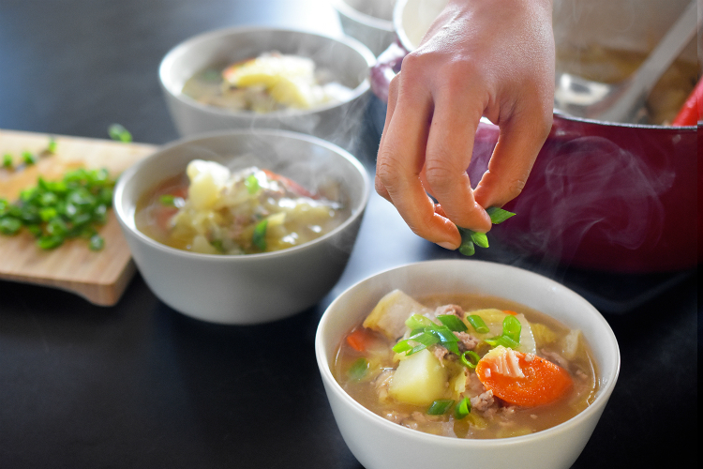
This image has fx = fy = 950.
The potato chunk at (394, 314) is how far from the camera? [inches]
Maybe 18.5 inches.
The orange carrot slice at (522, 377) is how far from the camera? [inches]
Maybe 17.2 inches.
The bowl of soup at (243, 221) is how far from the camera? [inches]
Maybe 21.9 inches.
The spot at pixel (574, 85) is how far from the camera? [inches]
Maybe 26.7 inches.
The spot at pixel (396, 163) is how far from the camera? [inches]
Maybe 16.3 inches.
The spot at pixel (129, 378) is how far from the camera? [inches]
Maybe 20.0 inches.
